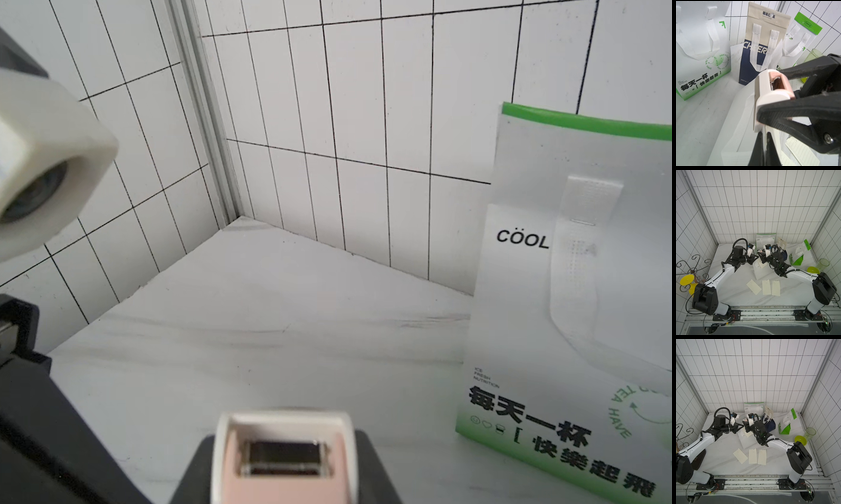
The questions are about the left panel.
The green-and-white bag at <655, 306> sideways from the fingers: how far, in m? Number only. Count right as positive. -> 0.222
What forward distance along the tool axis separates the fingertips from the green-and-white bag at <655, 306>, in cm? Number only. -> 13.4
